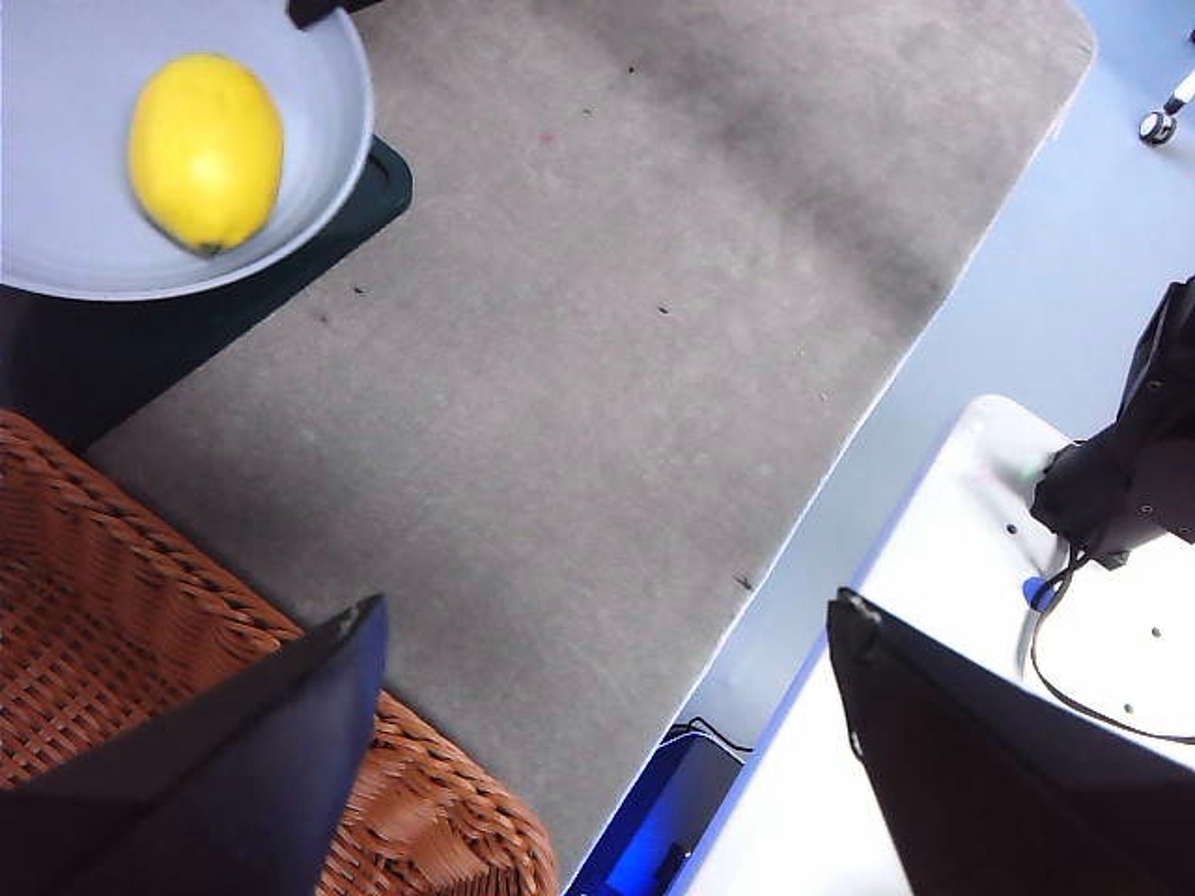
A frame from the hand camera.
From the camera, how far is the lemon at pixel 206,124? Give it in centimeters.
approximately 37.9 cm
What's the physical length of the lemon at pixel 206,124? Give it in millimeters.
approximately 93 mm
